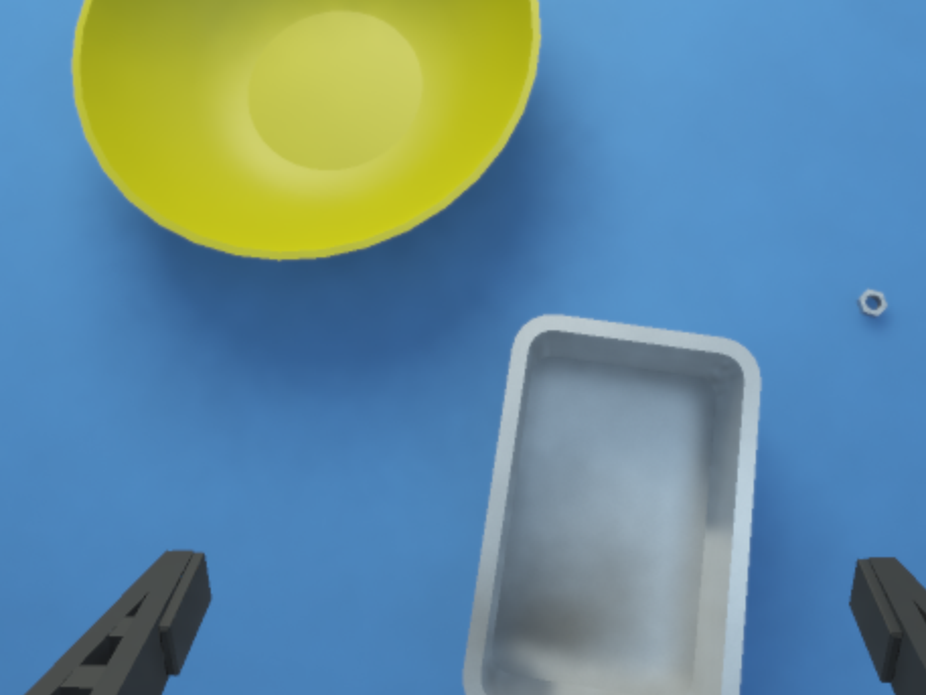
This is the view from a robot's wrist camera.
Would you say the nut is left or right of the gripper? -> right
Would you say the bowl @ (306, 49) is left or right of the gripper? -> left
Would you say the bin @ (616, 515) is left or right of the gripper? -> right
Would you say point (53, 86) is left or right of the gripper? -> left
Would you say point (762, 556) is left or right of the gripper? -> right
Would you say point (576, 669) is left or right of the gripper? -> right
